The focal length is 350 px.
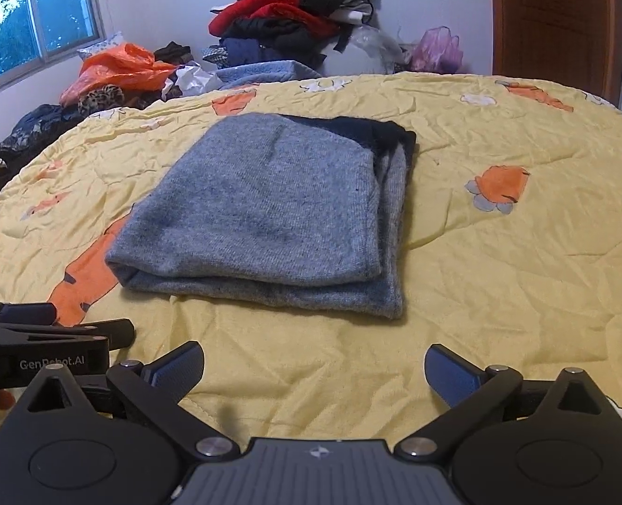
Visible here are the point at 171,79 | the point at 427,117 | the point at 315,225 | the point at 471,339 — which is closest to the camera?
the point at 471,339

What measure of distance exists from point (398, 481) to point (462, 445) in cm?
1.6

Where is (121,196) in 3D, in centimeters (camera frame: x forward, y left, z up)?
(36.6, 22.6, 6.8)

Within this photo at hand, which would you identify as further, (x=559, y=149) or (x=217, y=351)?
(x=559, y=149)

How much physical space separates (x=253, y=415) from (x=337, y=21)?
204.0 centimetres

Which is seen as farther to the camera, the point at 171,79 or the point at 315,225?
the point at 171,79

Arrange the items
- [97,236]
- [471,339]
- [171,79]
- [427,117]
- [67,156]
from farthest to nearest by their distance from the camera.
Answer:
[171,79] > [67,156] > [427,117] > [97,236] > [471,339]

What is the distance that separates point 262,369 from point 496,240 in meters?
0.179

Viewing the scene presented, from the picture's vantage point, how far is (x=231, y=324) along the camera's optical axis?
0.659 feet

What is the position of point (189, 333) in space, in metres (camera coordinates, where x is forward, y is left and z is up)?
(0.200, 0.075, -0.049)

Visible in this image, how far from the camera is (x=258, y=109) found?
0.567 metres

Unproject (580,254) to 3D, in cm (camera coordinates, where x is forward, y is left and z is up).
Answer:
(19.6, -19.5, 0.0)

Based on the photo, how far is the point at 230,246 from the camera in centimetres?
21.5

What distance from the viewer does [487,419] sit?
0.210 ft

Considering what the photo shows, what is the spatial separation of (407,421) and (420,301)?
0.075 m

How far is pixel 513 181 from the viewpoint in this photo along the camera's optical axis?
275mm

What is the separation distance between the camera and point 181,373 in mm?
107

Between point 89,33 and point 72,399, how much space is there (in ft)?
9.884

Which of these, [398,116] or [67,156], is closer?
[398,116]

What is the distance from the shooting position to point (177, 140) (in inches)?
19.75

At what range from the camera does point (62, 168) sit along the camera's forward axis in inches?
20.18

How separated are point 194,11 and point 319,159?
9.143ft

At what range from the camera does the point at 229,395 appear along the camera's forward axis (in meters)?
0.161
